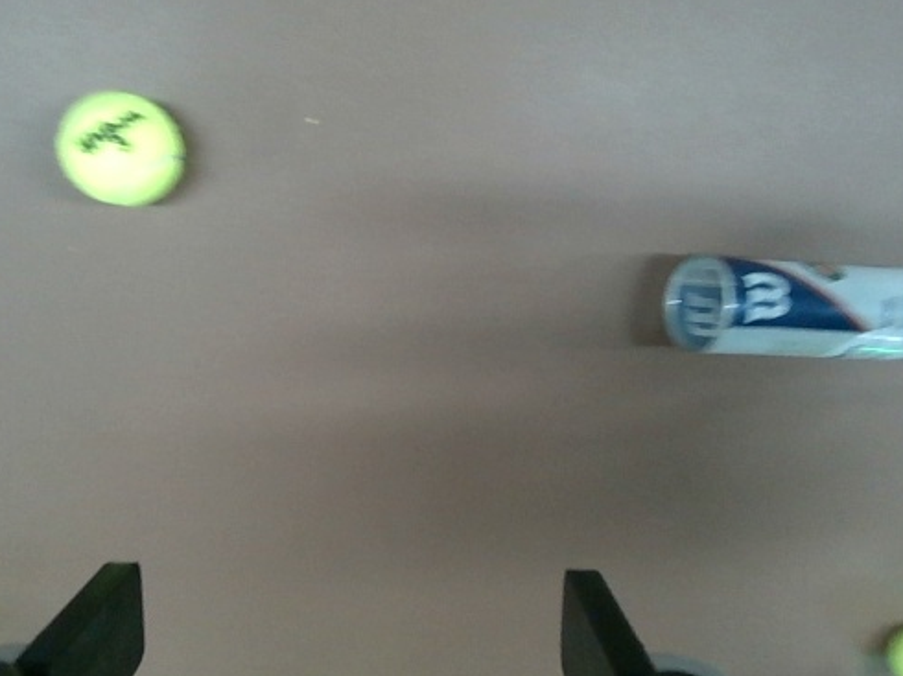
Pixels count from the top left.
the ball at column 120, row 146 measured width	2.9 inches
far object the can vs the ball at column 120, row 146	the can
